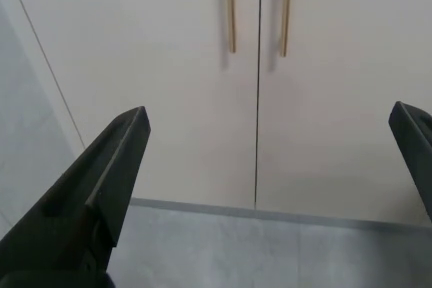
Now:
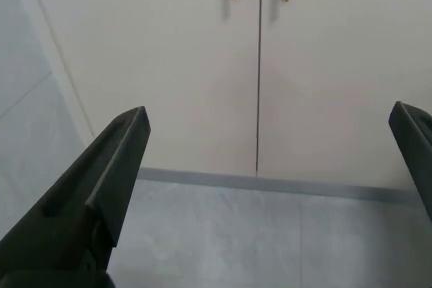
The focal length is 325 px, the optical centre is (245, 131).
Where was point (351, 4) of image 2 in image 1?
[348, 57]
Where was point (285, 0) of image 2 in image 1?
[283, 55]
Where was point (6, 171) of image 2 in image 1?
[8, 215]
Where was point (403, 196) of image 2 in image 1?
[403, 228]
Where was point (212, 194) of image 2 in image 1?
[211, 222]
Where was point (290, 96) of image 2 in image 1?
[288, 137]
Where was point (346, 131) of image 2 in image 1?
[343, 169]
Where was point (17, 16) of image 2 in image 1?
[18, 63]
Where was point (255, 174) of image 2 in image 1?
[253, 206]
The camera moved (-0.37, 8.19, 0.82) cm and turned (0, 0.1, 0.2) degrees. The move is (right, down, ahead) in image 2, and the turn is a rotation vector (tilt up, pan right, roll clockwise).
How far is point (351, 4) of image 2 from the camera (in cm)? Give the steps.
Same point in image 1: (348, 57)
Lens distortion: small
Without the rotation = (348, 57) rotated by (0, -0.1, -0.2) degrees = (347, 57)
Shift in y = 57 − 4 = 53 px
Pixels from centre = 57 − 131 = -74 px
Depth = (focal length × move down − pixels from centre × move ahead) ÷ shift = (325 × 8.19 − (-74) × 0.82) ÷ 53 = (2661.75 − (-60.68)) ÷ 53 = 2722.43 ÷ 53 = 51.4 cm
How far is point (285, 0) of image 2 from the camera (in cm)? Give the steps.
Same point in image 1: (283, 55)
Lens distortion: small
Without the rotation = (283, 55) rotated by (0, -0.1, -0.2) degrees = (282, 55)
Shift in y = 55 − 0 = 55 px
Pixels from centre = 55 − 131 = -76 px
Depth = (focal length × move down − pixels from centre × move ahead) ÷ shift = (325 × 8.19 − (-76) × 0.82) ÷ 55 = (2661.75 − (-62.32)) ÷ 55 = 2724.07 ÷ 55 = 49.5 cm
